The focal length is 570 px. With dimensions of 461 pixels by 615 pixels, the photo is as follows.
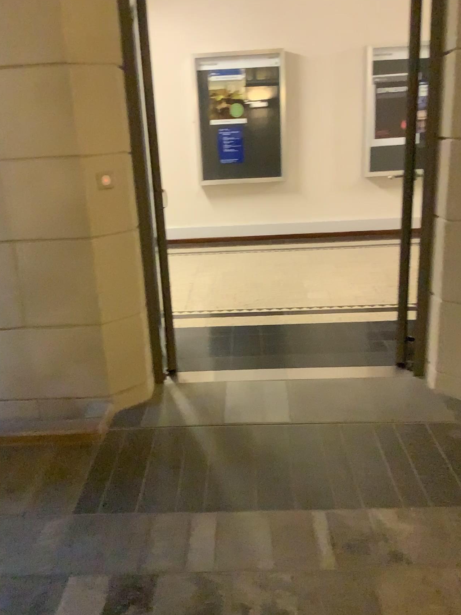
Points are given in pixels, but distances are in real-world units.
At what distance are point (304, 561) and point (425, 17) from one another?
8.03ft

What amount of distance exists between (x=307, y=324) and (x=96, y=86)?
225cm

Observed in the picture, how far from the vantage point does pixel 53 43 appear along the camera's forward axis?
2459mm

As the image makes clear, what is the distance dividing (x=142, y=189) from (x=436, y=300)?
1.65 metres

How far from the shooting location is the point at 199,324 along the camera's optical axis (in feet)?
13.9

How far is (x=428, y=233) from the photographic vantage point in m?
2.99

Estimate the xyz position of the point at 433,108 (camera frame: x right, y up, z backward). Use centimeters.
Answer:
(99, 97, -276)

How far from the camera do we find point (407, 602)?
1.80 m

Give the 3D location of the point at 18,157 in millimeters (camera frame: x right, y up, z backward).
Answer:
(-979, 693, -2616)

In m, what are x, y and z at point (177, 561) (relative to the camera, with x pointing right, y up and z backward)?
(-0.18, -0.87, -1.99)

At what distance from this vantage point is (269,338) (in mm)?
3951

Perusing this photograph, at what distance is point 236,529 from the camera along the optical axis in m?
2.13

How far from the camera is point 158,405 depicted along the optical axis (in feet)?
10.1

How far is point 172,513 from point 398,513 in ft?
2.81

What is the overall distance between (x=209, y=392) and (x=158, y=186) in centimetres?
116

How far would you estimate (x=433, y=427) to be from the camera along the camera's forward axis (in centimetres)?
274

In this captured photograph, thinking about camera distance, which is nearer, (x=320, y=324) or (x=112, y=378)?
(x=112, y=378)

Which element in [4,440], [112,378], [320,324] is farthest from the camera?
[320,324]

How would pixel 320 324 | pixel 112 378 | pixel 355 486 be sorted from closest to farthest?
pixel 355 486 → pixel 112 378 → pixel 320 324

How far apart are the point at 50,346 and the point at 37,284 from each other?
33 centimetres

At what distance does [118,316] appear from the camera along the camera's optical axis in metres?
2.94

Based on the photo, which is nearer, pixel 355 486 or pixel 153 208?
pixel 355 486

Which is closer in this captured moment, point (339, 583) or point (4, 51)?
point (339, 583)
